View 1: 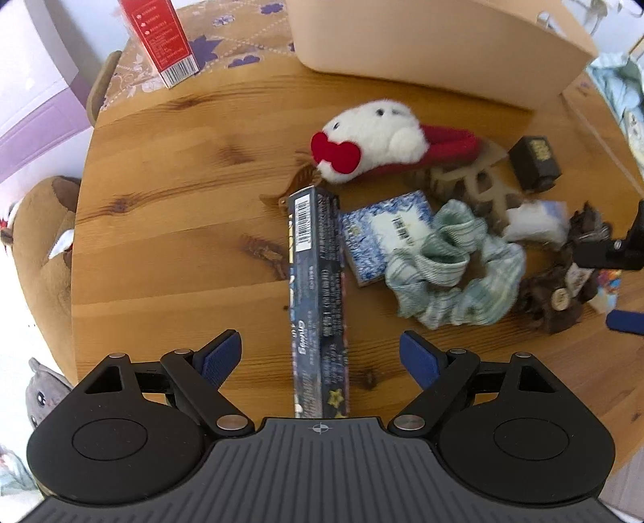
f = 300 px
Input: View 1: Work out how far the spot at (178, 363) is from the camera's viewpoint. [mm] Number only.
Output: 86
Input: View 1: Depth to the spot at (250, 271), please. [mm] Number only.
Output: 201
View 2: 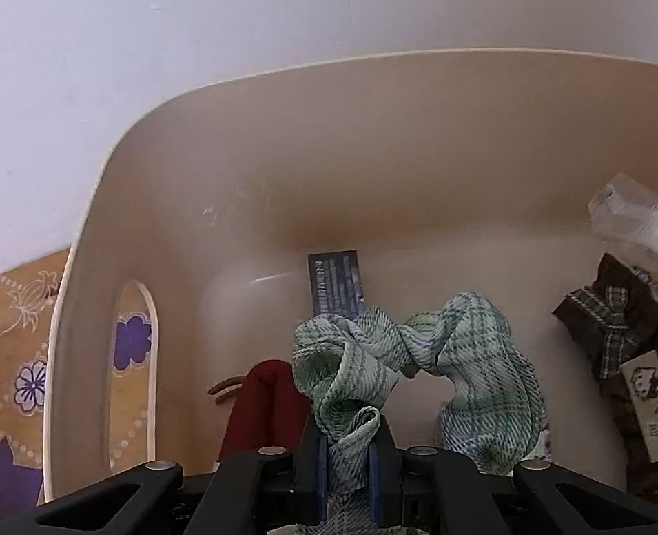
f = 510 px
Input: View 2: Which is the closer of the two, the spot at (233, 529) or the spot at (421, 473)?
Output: spot at (233, 529)
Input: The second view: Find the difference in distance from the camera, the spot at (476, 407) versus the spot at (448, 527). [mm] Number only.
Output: 66
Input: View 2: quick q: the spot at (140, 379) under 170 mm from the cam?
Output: no
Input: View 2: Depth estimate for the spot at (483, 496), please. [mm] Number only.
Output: 78
